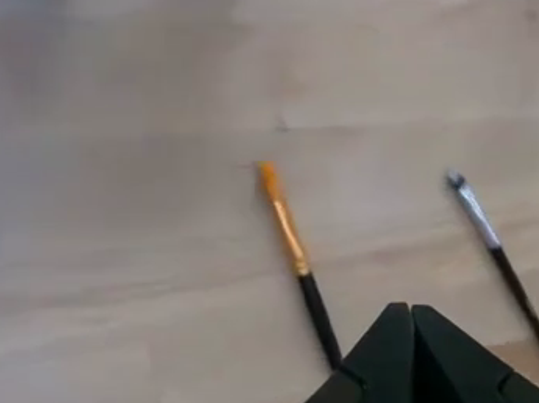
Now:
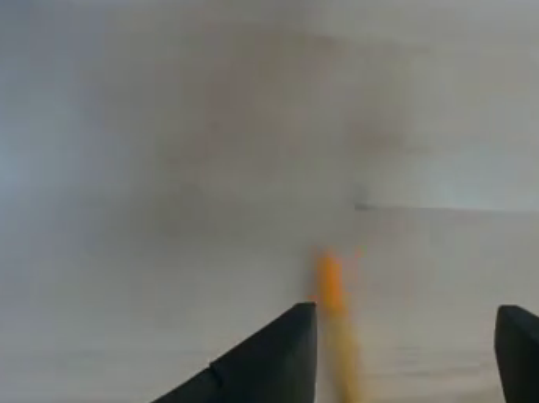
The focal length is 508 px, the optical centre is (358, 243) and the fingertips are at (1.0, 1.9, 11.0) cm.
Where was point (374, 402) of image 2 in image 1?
[313, 262]
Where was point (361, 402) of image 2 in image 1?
[305, 261]
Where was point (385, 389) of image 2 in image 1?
[319, 253]
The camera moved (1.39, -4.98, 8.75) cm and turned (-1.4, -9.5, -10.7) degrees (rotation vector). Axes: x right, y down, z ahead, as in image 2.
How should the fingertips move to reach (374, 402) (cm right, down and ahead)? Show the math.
In image 1: (313, 262)
Lens distortion: small
With the camera's turn undone = (313, 262) rotated by (1.4, 9.5, 10.7) degrees = (395, 249)
Disparity in y = 249 − 402 = -153 px
Pixels from centre = 249 − 243 = 6 px
Depth = (focal length × move down − pixels from centre × move ahead) ÷ disparity = (508 × (-4.98) − 6 × 8.75) ÷ (-153) = (-2529.84 − 52.5) ÷ (-153) = -2582.34 ÷ (-153) = 16.9 cm
Right of the camera = (x − centre x) × depth ÷ focal length = (374 − 358) × 16.9 ÷ 508 = 0.5 cm
Down from the camera = (y − centre y) × depth ÷ focal length = (402 − 243) × 16.9 ÷ 508 = 5.3 cm
Offset = (right, down, depth) − fingertips = (0.5, 5.3, 16.9) − (1.0, 1.9, 11.0) = (-0.5, 3.4, 5.9) cm
Would the fingertips close on that exact spot? no
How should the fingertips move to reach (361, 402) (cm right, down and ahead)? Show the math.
In image 1: (305, 261)
Lens distortion: small
With the camera's turn undone = (305, 261) rotated by (1.4, 9.5, 10.7) degrees = (388, 246)
Disparity in y = 246 − 402 = -156 px
Pixels from centre = 246 − 243 = 3 px
Depth = (focal length × move down − pixels from centre × move ahead) ÷ disparity = (508 × (-4.98) − 3 × 8.75) ÷ (-156) = (-2529.84 − 26.25) ÷ (-156) = -2556.09 ÷ (-156) = 16.4 cm
Right of the camera = (x − centre x) × depth ÷ focal length = (361 − 358) × 16.4 ÷ 508 = 0.1 cm
Down from the camera = (y − centre y) × depth ÷ focal length = (402 − 243) × 16.4 ÷ 508 = 5.1 cm
Offset = (right, down, depth) − fingertips = (0.1, 5.1, 16.4) − (1.0, 1.9, 11.0) = (-0.9, 3.2, 5.4) cm
Would the fingertips close on that exact spot? no
